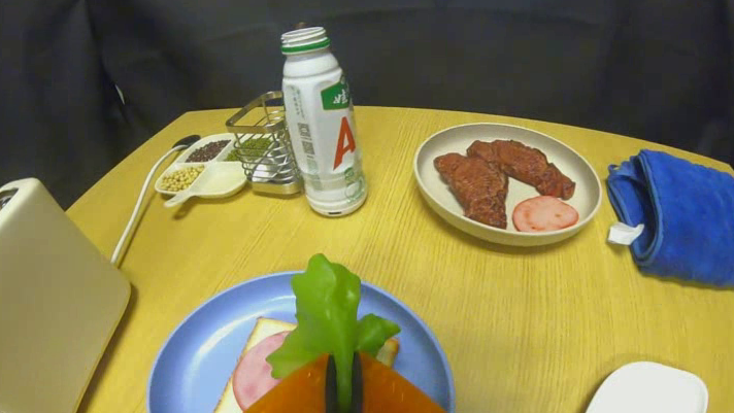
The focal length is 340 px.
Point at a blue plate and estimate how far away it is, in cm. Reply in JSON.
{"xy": [188, 357], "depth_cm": 21.3}
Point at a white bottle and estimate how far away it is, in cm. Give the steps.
Pixel: (322, 126)
Edges: (288, 127), (352, 116)
Size in the image = √((352 − 288)² + (127 − 116)²) = 65 px
Real size ≈ 5.6 cm
Depth = focal length × real size / size in the image = 340 × 5.6 / 65 = 29.3 cm
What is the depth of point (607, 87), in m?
0.411
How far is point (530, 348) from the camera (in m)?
0.203
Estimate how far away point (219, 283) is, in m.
0.295
